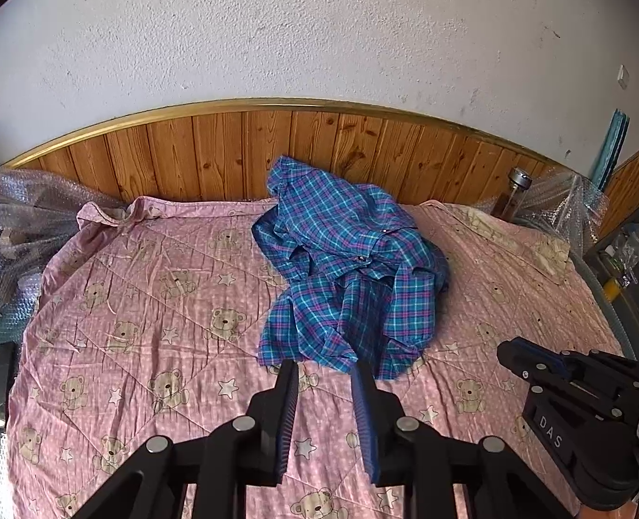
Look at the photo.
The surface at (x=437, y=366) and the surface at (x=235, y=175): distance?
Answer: 50.6 cm
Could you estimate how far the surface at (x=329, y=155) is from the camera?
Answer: 56.4 cm
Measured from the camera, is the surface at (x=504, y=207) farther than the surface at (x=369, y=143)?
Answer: Yes
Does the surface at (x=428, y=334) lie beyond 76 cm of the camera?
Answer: No
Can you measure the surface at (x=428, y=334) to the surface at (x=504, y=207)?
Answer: 50.3 cm
